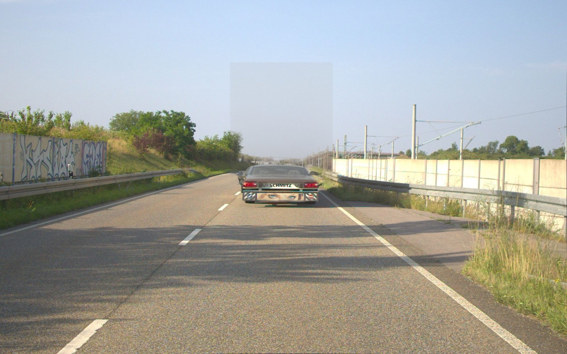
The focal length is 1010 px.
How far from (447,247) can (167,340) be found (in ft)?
29.2

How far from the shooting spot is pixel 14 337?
839cm

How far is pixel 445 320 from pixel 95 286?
13.9 ft

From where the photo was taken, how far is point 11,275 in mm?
12479

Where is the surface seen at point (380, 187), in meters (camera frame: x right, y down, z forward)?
(3.72, 0.52, 38.12)

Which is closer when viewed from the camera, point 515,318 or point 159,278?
point 515,318

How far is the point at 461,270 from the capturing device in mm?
13461

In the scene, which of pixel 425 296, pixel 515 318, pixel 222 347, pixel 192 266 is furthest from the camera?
pixel 192 266

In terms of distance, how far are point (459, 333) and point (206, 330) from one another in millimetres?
2189

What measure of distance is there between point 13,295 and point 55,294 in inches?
17.2

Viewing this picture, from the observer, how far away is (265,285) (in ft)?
38.1

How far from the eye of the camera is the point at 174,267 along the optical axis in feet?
44.3

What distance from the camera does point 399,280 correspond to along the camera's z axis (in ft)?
40.4

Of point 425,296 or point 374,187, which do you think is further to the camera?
point 374,187

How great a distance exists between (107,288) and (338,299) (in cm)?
268

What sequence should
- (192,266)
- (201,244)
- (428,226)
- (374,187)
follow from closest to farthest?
1. (192,266)
2. (201,244)
3. (428,226)
4. (374,187)

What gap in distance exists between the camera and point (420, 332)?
8.77 m

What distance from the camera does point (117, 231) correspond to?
19.6 metres

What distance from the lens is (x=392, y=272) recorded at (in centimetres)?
1329

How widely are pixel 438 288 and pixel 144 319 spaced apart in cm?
381

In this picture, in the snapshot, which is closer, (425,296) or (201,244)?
(425,296)

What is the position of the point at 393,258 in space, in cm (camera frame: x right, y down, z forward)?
(165, 124, 1486)

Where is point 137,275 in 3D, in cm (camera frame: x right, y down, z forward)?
(-179, 126, 1256)
